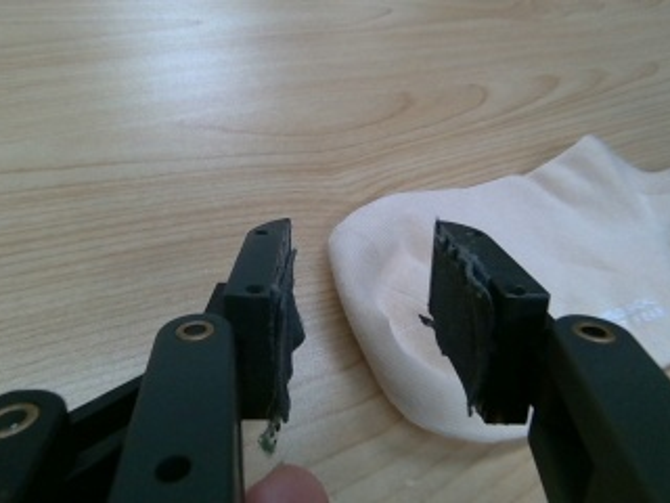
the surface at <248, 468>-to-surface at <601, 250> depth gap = 64 mm
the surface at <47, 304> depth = 111 mm
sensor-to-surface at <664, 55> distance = 278 mm
